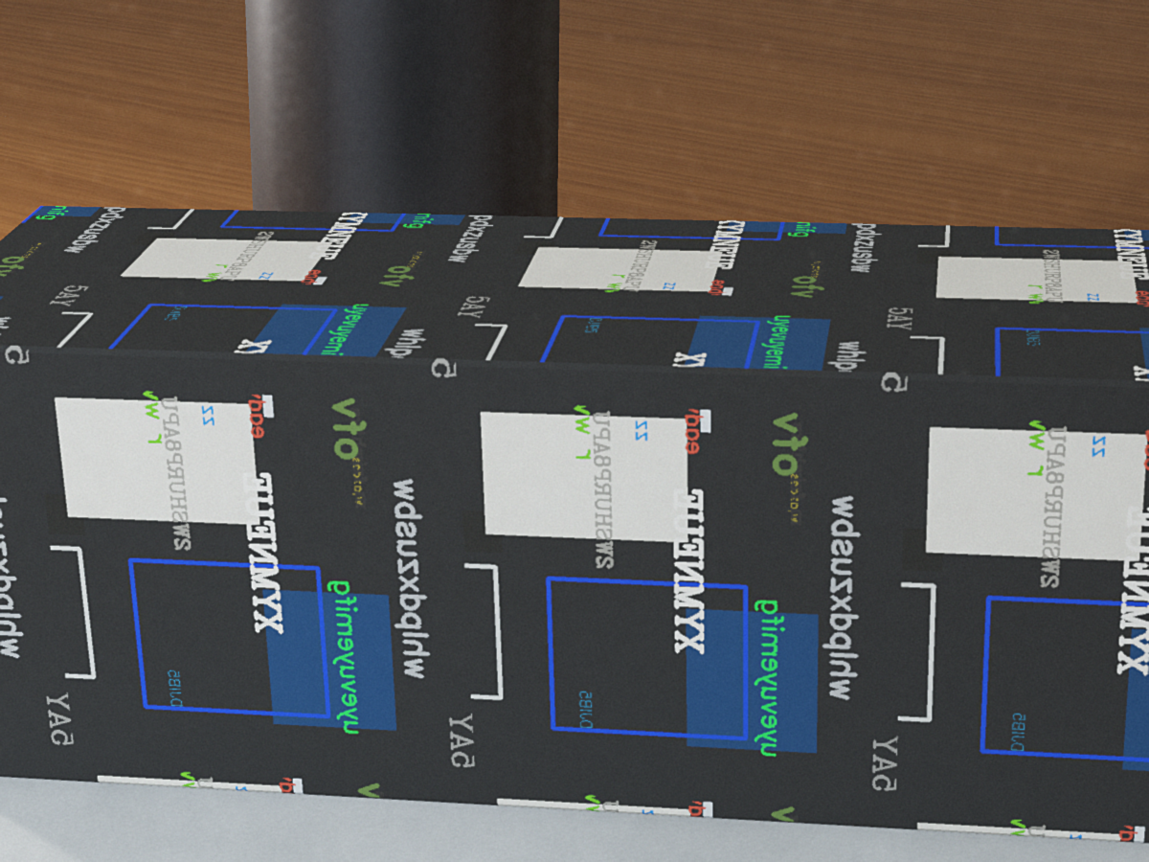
Does the spot at pixel column 693, row 486 or the spot at pixel column 710, row 209 sit farther from the camera? Tell me briefly. -> the spot at pixel column 710, row 209
Does the spot at pixel column 416, row 717 fall at a range of less than 0.2 m from the camera? -> No.
How far into the scene is the spot at pixel column 484, row 601, counting from the camera? Answer in meters. Roughly is fine. Answer in a sentence. -> I'd say 0.39 m.
What distance separates the spot at pixel column 553, row 560 from the camera? Answer in meters. Roughly is fine. Tell me briefly. -> Looks like 0.39 m.
